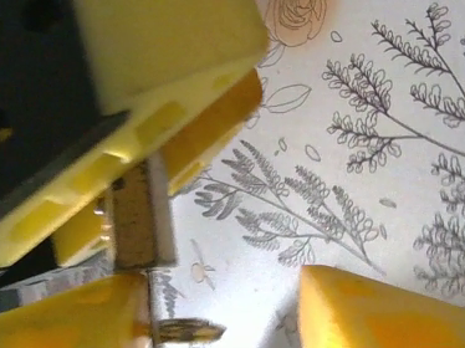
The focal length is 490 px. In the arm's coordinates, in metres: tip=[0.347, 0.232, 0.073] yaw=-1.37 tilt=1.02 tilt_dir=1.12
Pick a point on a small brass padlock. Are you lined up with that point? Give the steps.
Small brass padlock: at (141, 213)
Going straight down, the gripper lands at: (400, 250)
Offset right in the image ≈ 0.000 m
Offset up in the image ≈ 0.016 m
Image right, in the arm's axes = (cos(yaw), sin(yaw)) = (cos(-1.37), sin(-1.37)) = (0.199, -0.980)
Image up, in the arm's axes = (-sin(yaw), cos(yaw)) = (0.980, 0.199)
Move = offset right × image right + offset up × image up = 0.000 × (0.199, -0.980) + 0.016 × (0.980, 0.199) = (0.016, 0.003) m
Target = tip + move = (0.347, 0.232) + (0.016, 0.003) = (0.363, 0.235) m
Distance to move = √(0.016² + 0.003²) = 0.016 m
Lined up (within 0.02 m)? 0.016 < 0.02, so yes
